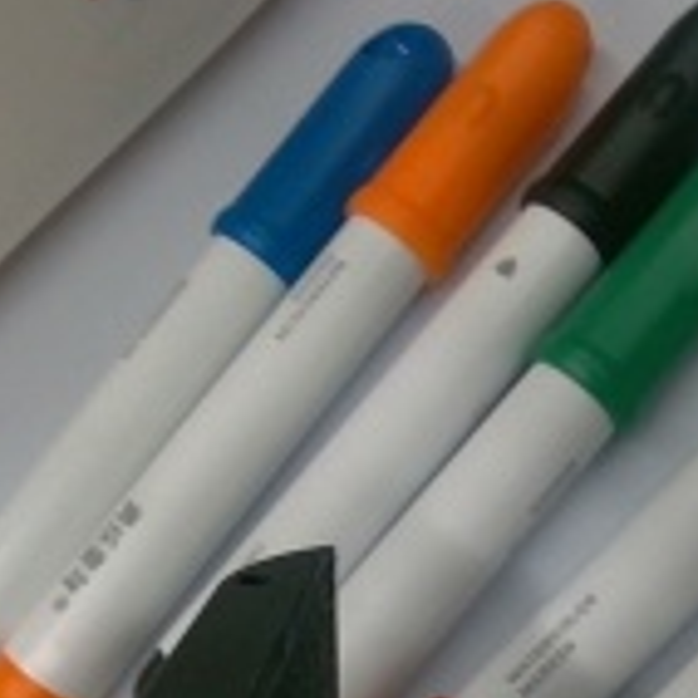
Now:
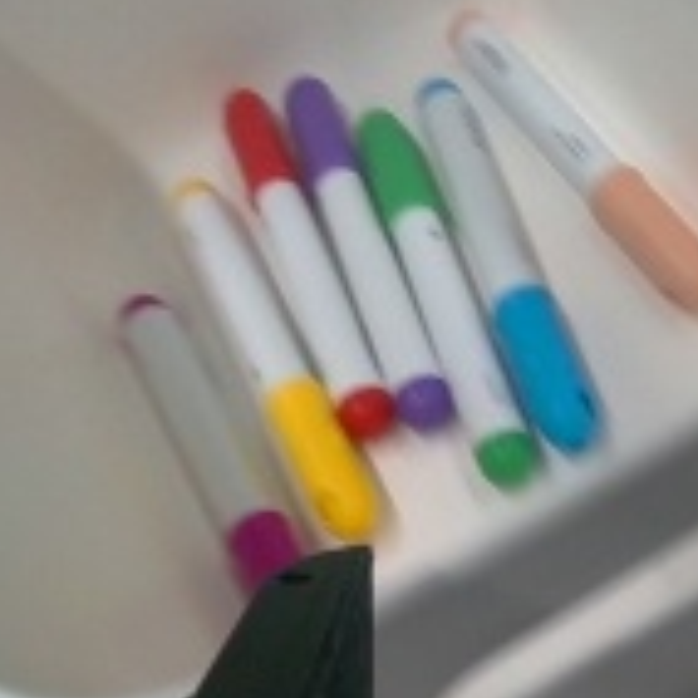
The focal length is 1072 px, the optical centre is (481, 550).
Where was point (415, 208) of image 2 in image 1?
out of view
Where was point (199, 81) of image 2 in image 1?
out of view
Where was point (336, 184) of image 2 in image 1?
out of view
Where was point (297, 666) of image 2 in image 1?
on the gripper
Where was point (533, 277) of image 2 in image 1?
out of view
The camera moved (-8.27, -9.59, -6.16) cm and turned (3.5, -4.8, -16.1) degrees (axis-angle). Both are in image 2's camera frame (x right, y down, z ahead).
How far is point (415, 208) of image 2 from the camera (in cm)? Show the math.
In image 1: out of view, so can't triangulate
Estimated depth ≈ 29.7 cm
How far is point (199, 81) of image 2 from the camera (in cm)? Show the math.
In image 1: out of view, so can't triangulate
Estimated depth ≈ 32.9 cm
